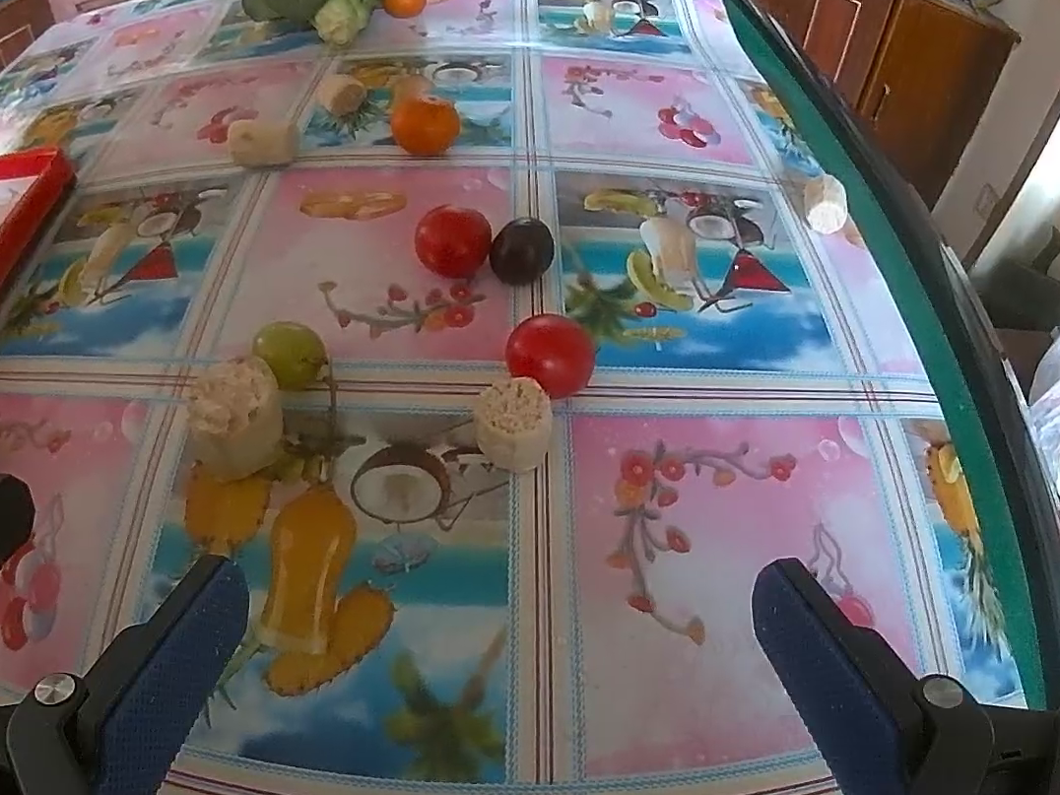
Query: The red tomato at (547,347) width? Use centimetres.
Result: 3.0 cm, roughly.
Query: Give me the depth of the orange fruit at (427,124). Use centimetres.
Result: Depth: 28.5 cm.
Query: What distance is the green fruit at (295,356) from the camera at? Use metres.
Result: It's 0.208 m away.
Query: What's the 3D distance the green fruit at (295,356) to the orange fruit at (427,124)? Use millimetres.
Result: Straight line: 148 mm.
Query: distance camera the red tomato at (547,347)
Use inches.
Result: 7.8 in, roughly.
